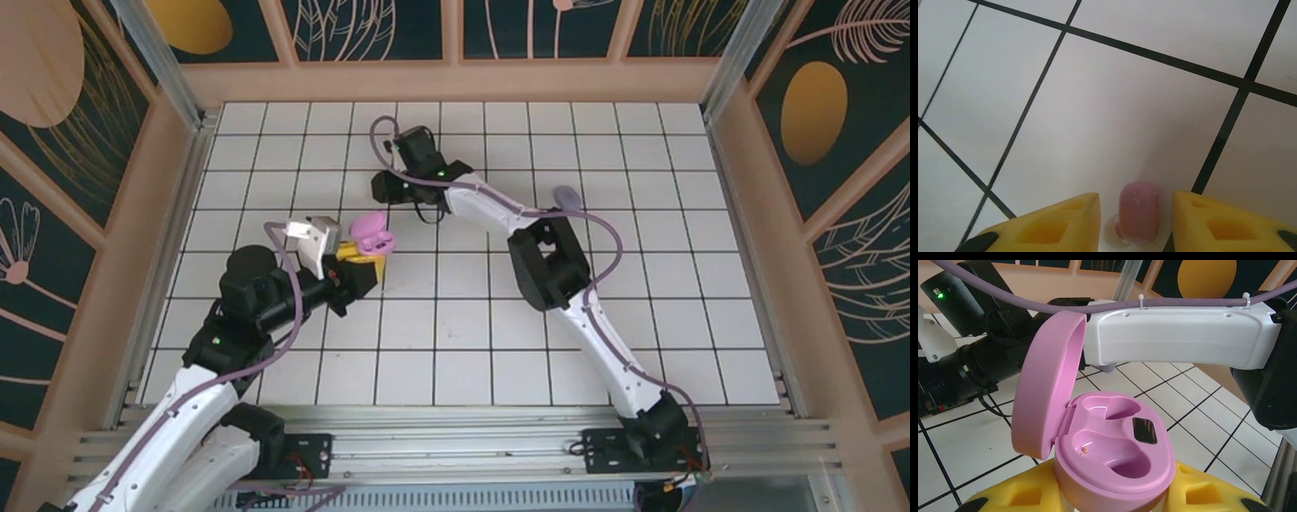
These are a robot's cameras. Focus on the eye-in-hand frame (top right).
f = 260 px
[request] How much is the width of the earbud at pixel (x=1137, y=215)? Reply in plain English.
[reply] The earbud at pixel (x=1137, y=215) is approximately 15 mm in width.
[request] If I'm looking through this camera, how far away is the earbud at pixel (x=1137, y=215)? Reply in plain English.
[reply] Looking through the camera, the earbud at pixel (x=1137, y=215) is about 88 mm away.
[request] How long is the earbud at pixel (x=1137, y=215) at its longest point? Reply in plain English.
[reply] Physically, the earbud at pixel (x=1137, y=215) is about 21 mm in length.
